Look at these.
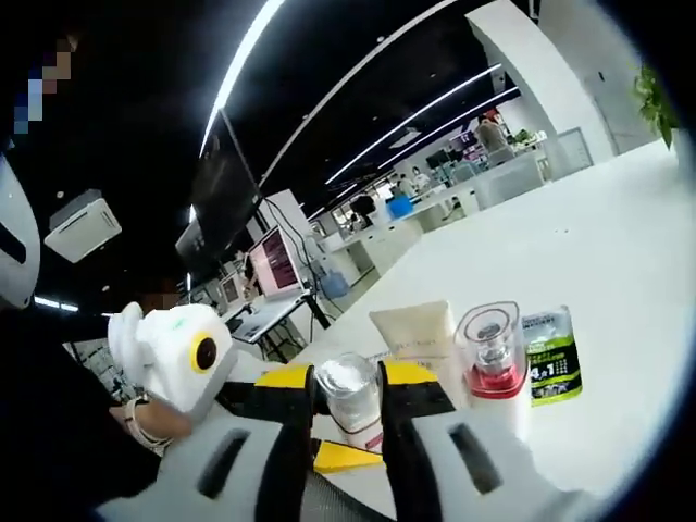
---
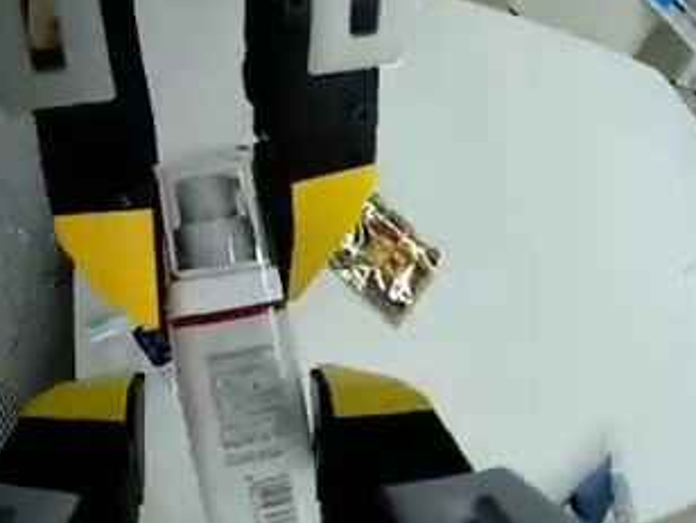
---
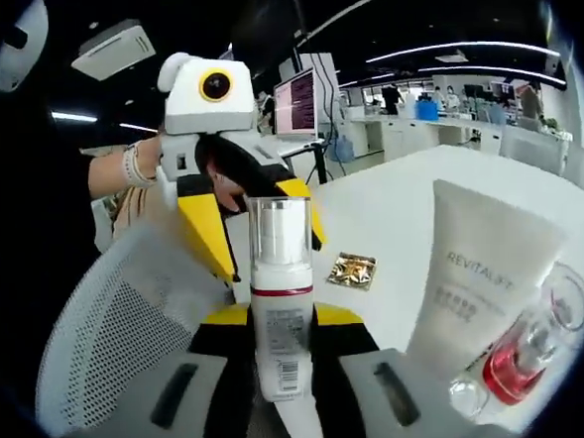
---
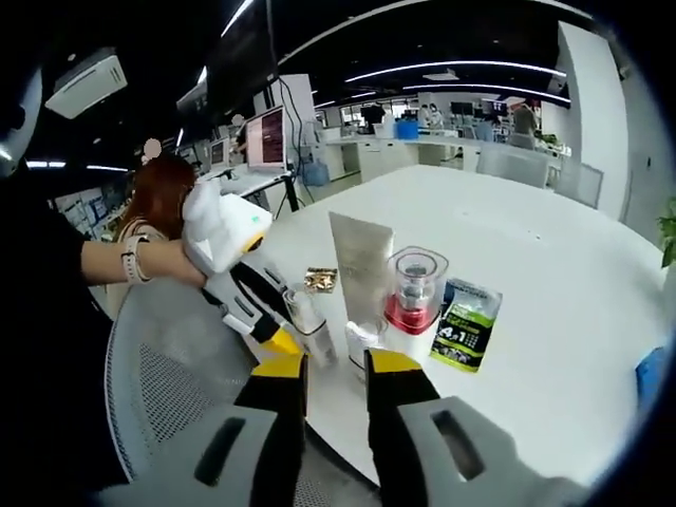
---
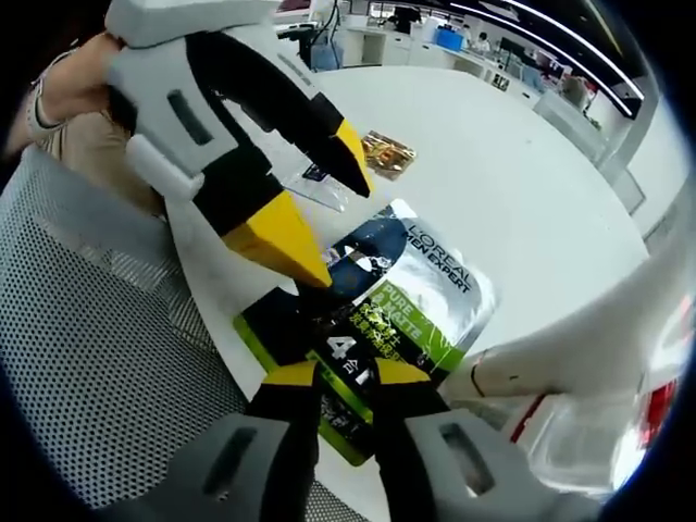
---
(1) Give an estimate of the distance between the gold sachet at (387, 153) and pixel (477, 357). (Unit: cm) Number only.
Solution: 20.8
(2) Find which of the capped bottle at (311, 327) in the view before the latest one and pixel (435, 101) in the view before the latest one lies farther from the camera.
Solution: pixel (435, 101) in the view before the latest one
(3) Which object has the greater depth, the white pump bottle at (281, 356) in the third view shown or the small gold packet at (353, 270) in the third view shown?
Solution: small gold packet
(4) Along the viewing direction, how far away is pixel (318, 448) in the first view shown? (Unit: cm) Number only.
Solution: 11.0
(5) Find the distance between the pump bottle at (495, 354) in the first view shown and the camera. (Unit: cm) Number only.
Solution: 9.8
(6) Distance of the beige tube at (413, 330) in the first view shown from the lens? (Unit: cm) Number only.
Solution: 13.4
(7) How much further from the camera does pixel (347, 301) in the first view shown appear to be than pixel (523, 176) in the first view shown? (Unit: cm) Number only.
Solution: 256.5
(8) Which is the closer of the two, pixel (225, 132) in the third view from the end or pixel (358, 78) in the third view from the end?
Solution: pixel (225, 132) in the third view from the end
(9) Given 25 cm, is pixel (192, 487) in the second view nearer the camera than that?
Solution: Yes
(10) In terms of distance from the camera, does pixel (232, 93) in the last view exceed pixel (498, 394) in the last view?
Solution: Yes
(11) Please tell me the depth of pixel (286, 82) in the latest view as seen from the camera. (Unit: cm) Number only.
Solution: 8.2
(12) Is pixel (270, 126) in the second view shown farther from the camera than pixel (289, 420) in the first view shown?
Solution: Yes
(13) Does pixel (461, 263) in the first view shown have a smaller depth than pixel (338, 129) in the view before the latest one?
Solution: Yes
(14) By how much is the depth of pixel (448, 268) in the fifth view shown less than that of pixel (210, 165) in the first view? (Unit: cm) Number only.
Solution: 49.9
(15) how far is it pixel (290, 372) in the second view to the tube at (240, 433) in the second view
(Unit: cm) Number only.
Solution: 1.8
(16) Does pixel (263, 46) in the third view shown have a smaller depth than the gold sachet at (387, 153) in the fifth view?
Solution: No
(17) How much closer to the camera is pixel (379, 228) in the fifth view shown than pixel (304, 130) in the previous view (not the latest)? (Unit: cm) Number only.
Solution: 356.1
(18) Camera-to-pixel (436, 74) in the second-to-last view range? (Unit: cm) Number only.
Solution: 370.0
